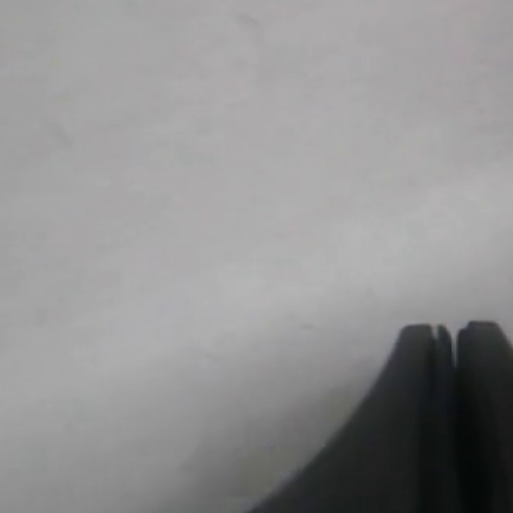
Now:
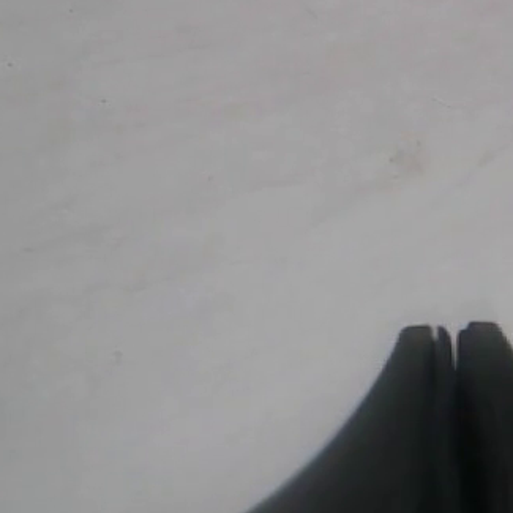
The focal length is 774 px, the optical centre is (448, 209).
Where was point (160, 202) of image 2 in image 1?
out of view
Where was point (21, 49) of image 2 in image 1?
out of view
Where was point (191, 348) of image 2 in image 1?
out of view
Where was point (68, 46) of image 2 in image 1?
out of view
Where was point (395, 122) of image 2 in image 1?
[211, 362]
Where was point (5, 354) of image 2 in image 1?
out of view
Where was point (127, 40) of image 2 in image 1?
out of view
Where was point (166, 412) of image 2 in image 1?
out of view
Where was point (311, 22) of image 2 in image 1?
[53, 137]
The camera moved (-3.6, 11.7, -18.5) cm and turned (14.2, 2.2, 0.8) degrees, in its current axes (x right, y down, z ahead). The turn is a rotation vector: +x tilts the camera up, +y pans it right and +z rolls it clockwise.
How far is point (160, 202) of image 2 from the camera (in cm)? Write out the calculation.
Same point in image 1: out of view, so can't triangulate
Depth by eye ≈ 31.4 cm
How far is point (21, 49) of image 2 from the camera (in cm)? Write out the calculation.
Same point in image 1: out of view, so can't triangulate
Depth by eye ≈ 33.7 cm
